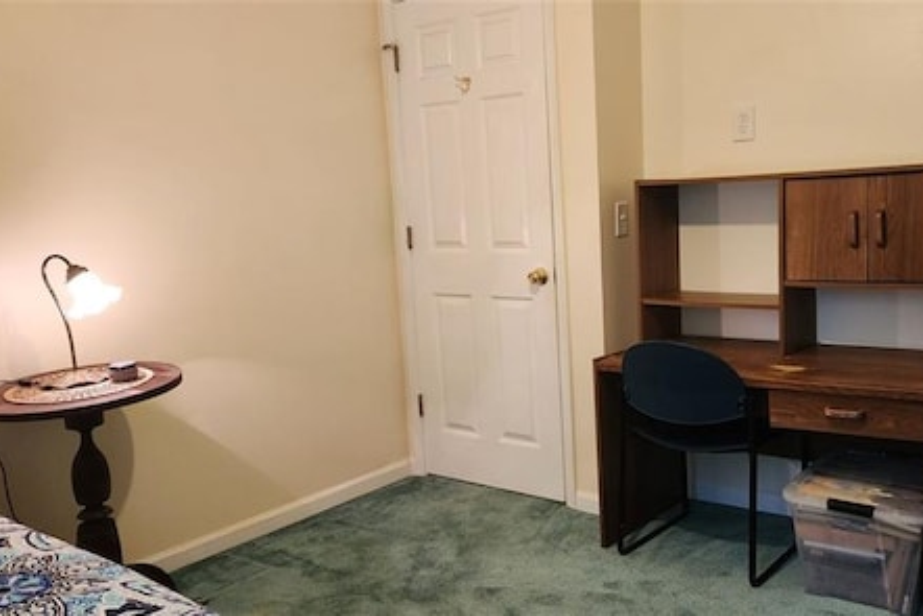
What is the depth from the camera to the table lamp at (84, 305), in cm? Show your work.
Opposite edges: (65, 255), (65, 384)
Actual size across the line of sight ≈ 35.1 cm
Apparent size = 384 - 255 = 129 px
Focal length ≈ 920 px
Depth = focal length × actual size / apparent size = 920 × 35.1 / 129 = 250.3 cm
